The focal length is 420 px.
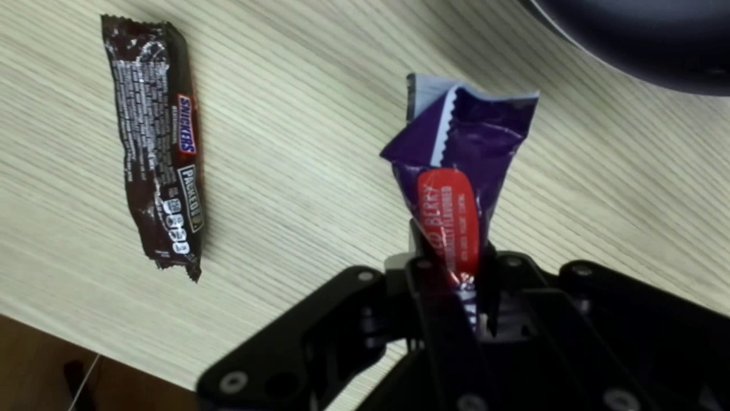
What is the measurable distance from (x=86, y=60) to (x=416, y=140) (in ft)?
0.609

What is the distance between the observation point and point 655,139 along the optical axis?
245 mm

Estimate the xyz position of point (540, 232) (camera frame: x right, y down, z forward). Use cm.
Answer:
(10.9, 2.0, 26.4)

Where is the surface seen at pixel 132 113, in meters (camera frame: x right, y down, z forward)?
(-0.112, -0.041, 0.197)

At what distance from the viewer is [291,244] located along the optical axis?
0.850 ft

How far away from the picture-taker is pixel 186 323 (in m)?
0.278

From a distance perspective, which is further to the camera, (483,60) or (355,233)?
(355,233)

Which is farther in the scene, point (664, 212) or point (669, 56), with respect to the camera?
point (664, 212)

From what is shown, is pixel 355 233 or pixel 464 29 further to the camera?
pixel 355 233

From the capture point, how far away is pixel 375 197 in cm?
25.0

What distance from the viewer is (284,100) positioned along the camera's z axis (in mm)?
226

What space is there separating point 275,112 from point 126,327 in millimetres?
178

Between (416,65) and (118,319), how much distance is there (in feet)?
0.812

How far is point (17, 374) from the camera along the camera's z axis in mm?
1182

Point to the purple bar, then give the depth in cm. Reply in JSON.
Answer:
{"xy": [457, 189], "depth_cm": 13.7}

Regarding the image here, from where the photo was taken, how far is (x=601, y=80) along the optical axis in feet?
0.755

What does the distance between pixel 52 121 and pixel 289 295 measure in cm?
16.5

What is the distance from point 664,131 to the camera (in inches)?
9.57
